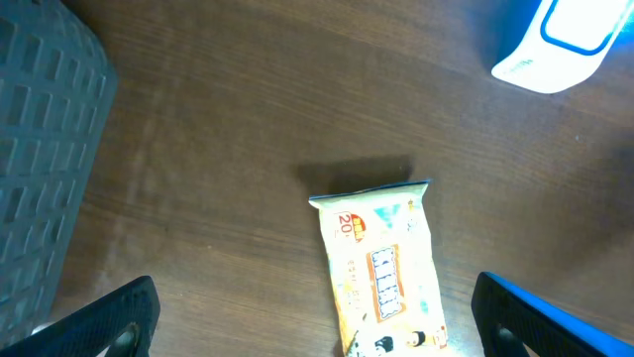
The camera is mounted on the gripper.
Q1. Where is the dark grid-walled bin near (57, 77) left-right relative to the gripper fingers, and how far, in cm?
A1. 19.6 centimeters to the left

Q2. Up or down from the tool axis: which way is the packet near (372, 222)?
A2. down

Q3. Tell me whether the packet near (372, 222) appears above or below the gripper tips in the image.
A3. above

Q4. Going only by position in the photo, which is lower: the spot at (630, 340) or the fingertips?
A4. the spot at (630, 340)

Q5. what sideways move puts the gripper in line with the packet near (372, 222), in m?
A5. 0.060 meters to the right

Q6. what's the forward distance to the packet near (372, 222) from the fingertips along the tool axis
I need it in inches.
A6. 8.7 inches

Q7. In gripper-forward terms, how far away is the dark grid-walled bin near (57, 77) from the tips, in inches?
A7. 7.0 inches

